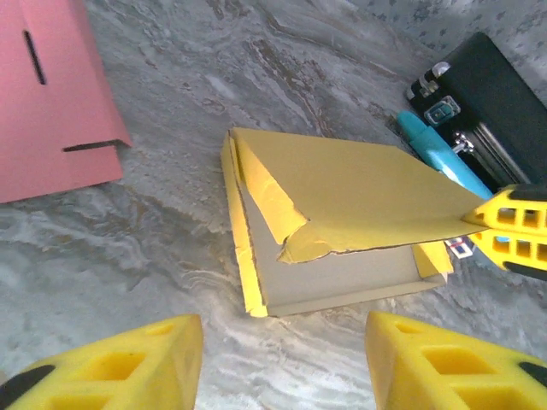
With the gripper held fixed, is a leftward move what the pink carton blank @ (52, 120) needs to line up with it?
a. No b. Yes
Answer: a
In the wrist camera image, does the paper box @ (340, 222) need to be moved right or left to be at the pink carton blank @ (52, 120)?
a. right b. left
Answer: b
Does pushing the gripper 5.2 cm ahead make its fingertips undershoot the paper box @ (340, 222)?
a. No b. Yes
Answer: b
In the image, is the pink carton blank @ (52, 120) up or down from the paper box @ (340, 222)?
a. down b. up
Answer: b
